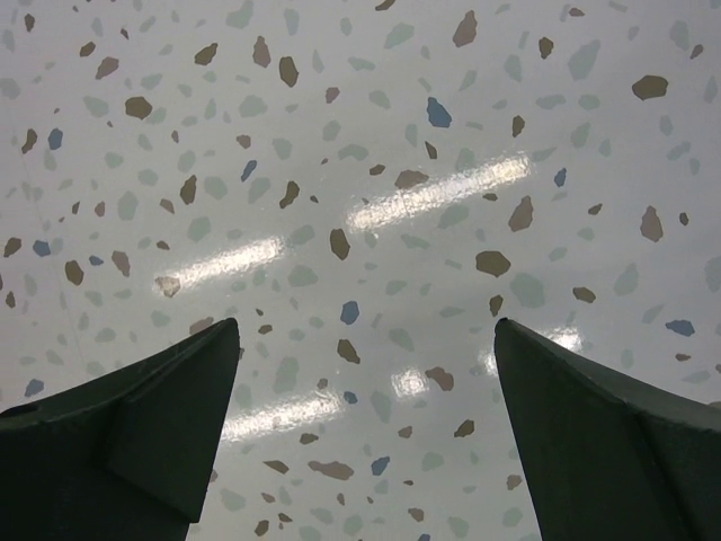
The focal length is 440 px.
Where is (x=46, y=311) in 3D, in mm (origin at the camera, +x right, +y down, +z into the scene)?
(-244, 26, 330)

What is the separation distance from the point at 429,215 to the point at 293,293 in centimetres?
10.4

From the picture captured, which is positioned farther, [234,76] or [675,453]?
[234,76]

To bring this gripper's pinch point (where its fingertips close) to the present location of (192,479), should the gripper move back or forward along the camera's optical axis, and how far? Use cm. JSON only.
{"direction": "back", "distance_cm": 4.0}

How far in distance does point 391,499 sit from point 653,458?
259mm

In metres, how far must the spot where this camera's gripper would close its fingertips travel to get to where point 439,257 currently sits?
0.143

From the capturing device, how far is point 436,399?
28.6cm

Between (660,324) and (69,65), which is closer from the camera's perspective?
(660,324)

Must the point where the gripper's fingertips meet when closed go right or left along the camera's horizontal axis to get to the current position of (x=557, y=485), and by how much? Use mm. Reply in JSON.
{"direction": "right", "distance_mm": 44}

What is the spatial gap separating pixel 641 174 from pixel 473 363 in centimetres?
15.1

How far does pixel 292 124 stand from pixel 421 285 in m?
0.136

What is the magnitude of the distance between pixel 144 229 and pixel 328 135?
14.8 cm

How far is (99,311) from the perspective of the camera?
0.323 meters

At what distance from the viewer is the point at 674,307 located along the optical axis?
26.0cm

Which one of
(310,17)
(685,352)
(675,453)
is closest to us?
(675,453)

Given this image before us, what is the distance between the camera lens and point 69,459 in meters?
0.066

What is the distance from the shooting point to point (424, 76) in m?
0.277

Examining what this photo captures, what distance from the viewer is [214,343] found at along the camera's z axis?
126 mm

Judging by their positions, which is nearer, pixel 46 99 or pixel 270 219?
pixel 270 219

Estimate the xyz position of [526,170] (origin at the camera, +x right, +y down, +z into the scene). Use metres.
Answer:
(0.096, -0.065, 0.270)

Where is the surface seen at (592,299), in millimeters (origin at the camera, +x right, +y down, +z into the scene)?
(135, 13, 267)

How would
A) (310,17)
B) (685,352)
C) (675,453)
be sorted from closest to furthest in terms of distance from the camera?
1. (675,453)
2. (685,352)
3. (310,17)

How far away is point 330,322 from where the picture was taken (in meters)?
0.295

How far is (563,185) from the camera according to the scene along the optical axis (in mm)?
267

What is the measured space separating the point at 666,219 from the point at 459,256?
12.2 cm

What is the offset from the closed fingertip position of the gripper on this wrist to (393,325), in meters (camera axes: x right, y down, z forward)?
(0.017, 0.013, 0.139)

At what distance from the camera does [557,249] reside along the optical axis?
269mm
